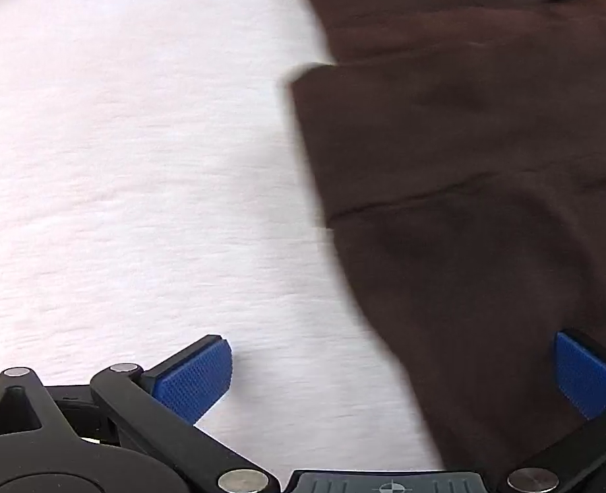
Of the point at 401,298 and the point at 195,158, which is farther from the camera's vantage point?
the point at 195,158

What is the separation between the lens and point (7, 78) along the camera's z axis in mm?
231

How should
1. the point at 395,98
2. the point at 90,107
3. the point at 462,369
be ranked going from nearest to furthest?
the point at 462,369 → the point at 395,98 → the point at 90,107

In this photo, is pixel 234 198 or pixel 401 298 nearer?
pixel 401 298

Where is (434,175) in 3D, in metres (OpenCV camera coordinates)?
(0.043, -0.024, 0.159)

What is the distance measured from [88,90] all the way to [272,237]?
0.13 metres

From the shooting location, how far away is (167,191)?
0.624ft

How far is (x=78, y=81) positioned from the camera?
221mm

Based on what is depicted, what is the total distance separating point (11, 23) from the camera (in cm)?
25.2

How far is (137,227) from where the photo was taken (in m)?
0.18

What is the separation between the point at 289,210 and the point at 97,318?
83mm

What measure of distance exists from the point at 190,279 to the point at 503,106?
0.13 meters

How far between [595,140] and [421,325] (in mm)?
98

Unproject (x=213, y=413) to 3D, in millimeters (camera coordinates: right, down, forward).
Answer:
(-31, 55, 157)

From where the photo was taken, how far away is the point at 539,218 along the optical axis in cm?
15.0

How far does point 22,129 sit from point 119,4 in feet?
0.29

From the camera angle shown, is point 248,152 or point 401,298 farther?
point 248,152

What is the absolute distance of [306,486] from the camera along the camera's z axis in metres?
0.06

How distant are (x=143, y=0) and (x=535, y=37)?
0.662ft

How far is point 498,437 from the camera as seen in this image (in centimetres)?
13.4

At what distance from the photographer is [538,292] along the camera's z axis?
0.478ft

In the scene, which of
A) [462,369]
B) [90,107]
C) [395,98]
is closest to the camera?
[462,369]

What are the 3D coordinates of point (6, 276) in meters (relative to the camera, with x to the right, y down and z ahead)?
(-0.129, 0.014, 0.185)
